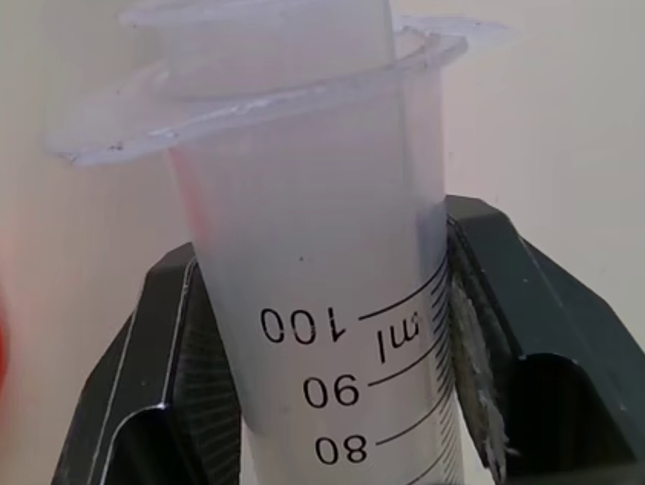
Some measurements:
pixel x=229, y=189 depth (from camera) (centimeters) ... 6.4
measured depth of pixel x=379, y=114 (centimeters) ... 6.2
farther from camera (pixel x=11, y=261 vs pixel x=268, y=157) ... pixel x=11, y=261
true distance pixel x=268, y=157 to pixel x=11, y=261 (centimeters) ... 12.5
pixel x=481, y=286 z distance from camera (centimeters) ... 6.8
